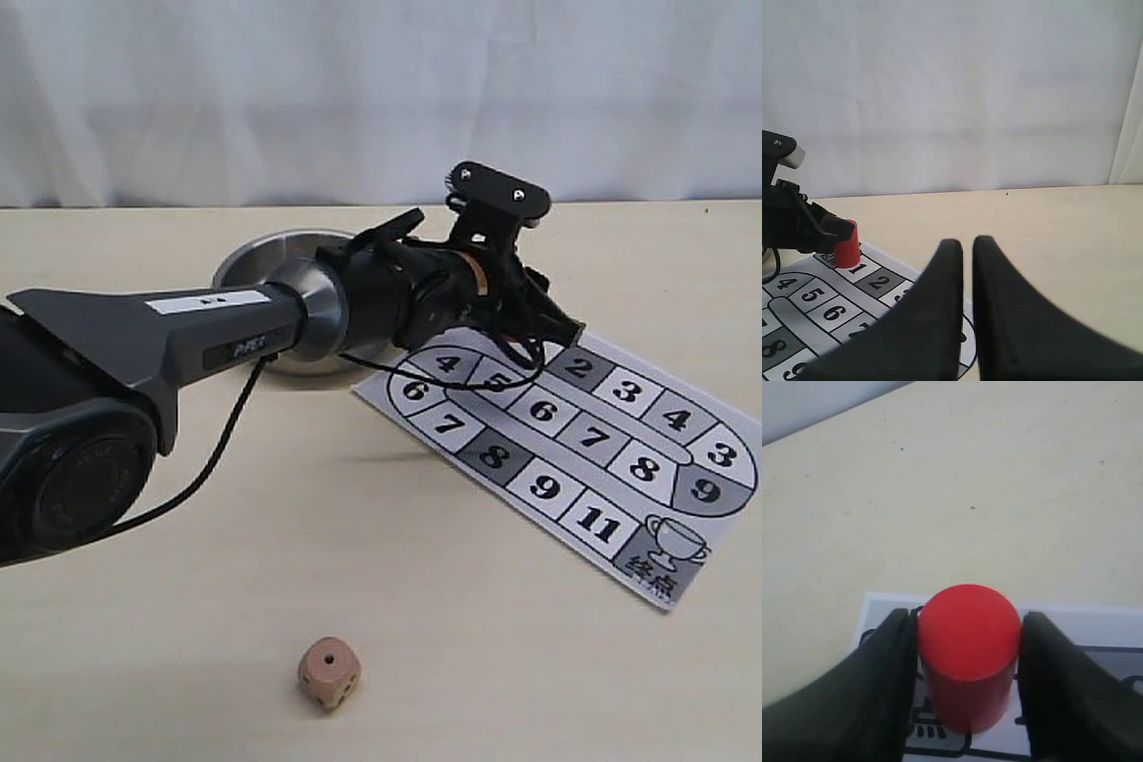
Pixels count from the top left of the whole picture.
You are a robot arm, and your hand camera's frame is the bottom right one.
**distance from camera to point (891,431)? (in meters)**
roughly 0.273 m

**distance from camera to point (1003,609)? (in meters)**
roughly 0.121 m

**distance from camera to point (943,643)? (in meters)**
roughly 0.115 m

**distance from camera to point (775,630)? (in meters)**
roughly 0.191 m

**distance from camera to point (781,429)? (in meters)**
roughly 0.285 m

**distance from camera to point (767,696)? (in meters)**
roughly 0.174 m

